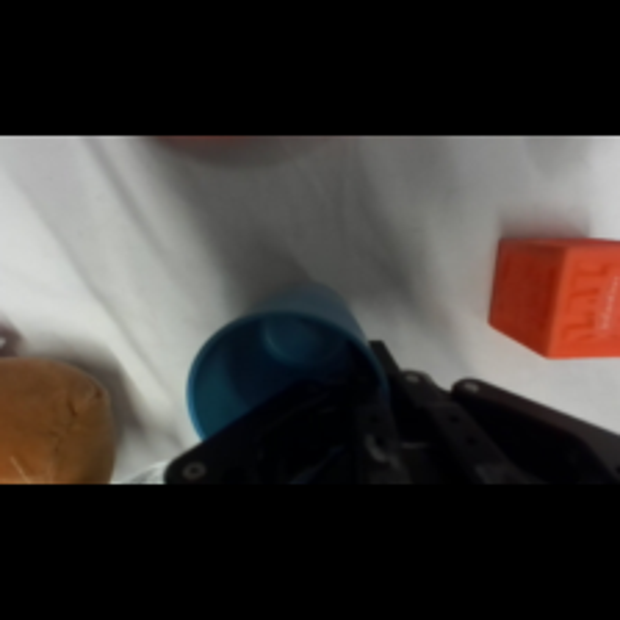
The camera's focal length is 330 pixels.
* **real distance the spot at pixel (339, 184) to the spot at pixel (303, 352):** 9.9 cm.
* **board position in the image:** No board visible.
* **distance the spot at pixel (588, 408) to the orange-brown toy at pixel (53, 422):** 32.4 cm.
